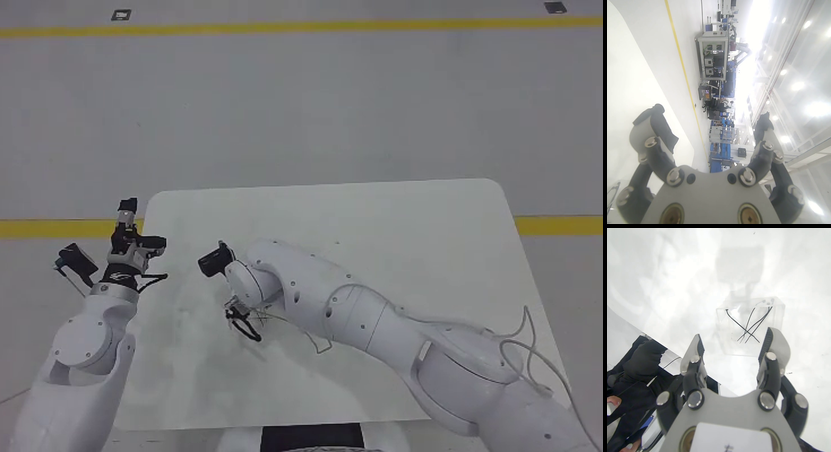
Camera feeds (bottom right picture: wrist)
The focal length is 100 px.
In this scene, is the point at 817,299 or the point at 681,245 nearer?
the point at 817,299

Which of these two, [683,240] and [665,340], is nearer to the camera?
[683,240]

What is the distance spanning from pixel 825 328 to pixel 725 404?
0.622 feet

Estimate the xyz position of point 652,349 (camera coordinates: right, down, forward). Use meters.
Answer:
(-0.450, 0.063, 0.734)

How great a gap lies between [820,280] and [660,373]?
42.23 inches

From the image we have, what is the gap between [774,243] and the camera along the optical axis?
9.9 cm

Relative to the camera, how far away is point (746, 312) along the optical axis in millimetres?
160

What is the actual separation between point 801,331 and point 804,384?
149mm

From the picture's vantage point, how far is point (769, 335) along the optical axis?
97 millimetres

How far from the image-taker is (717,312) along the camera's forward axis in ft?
0.59

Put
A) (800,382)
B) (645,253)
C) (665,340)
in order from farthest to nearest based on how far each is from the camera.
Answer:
(665,340) → (800,382) → (645,253)

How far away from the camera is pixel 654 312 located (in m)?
0.23

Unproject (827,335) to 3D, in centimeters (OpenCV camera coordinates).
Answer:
(18.0, -0.7, 13.3)

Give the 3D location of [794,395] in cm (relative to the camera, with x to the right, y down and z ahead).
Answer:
(5.5, 3.9, 6.4)

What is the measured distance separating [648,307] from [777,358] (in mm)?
272

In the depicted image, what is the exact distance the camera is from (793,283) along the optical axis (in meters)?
0.11

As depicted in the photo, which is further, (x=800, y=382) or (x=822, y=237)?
(x=800, y=382)

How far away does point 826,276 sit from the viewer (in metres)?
0.10

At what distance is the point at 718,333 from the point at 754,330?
0.08 m

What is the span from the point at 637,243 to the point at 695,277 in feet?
0.34

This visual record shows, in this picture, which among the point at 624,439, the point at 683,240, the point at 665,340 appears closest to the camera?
the point at 683,240

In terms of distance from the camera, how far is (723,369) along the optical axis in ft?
0.91

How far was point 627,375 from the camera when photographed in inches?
30.35
